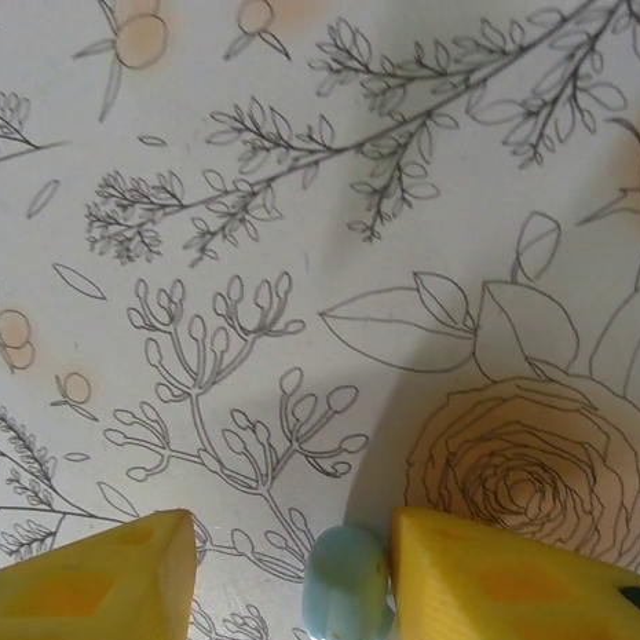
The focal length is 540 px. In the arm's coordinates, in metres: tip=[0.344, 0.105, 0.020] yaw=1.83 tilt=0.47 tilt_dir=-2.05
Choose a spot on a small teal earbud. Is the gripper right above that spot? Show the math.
Small teal earbud: pixel (347, 613)
Spot straight below the gripper: (308, 512)
Gap right in the image ~ 0.010 m
Gap up in the image ~ -0.014 m
Image right, in the arm's axes = (cos(yaw), sin(yaw)) = (cos(1.83), sin(1.83)) = (-0.256, 0.967)
Image up, in the arm's axes = (-sin(yaw), cos(yaw)) = (-0.967, -0.256)
Move = gap right * image right + gap up * image up = 0.010 * (-0.256, 0.967) + (-0.014) * (-0.967, -0.256) = (0.011, 0.013) m
New position = tip + move = (0.344, 0.105) + (0.011, 0.013) = (0.355, 0.118) m
Distance to move = sqrt(0.011**2 + 0.013**2) = 0.017 m
Lined up (within 0.02 m)? 0.017 < 0.02, so yes
